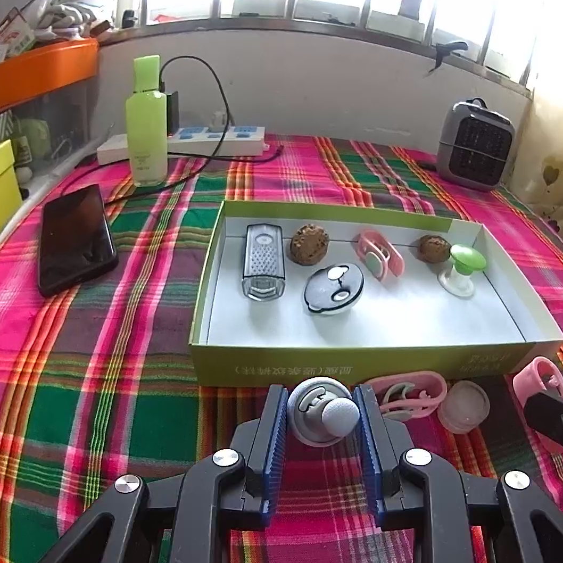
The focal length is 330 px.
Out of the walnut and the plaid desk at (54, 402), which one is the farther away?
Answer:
the walnut
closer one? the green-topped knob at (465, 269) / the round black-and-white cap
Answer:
the round black-and-white cap
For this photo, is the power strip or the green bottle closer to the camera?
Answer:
the green bottle
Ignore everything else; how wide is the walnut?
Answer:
2.8 centimetres
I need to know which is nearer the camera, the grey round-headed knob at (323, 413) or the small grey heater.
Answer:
the grey round-headed knob
